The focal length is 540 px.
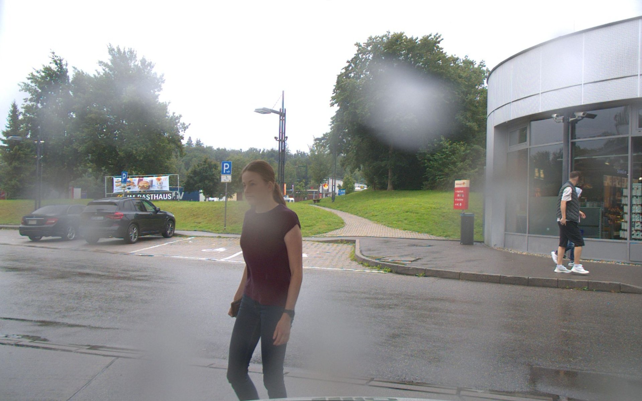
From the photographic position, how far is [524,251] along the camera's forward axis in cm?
1554

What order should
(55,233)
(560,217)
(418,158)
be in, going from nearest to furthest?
(560,217) → (55,233) → (418,158)

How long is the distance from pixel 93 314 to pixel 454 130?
130 feet

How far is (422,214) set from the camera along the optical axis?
93.4 feet

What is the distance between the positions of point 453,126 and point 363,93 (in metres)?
7.83

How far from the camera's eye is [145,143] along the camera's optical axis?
5116 cm

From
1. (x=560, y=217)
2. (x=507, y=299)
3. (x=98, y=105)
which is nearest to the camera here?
(x=507, y=299)

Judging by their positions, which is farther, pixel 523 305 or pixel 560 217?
pixel 560 217

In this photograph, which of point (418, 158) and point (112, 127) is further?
point (112, 127)

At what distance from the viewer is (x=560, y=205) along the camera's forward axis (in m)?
10.6

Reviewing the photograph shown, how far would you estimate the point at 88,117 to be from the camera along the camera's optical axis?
5286 cm

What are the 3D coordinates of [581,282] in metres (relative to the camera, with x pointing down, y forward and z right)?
(1.46, 9.72, 4.60)

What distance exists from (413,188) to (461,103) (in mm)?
8964

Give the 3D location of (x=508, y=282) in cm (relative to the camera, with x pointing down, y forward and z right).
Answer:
(154, 1023, 345)

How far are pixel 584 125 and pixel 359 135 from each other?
33.0m

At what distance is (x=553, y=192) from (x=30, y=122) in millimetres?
52834

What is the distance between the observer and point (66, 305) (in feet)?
25.5

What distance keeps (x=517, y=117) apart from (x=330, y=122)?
29.7 meters

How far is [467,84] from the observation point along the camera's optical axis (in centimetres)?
4384

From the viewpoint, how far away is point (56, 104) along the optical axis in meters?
52.8

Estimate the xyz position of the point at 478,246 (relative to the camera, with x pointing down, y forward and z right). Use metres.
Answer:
(1.44, 16.59, 4.67)

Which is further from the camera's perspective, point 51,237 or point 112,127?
point 112,127

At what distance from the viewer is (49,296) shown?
872 cm
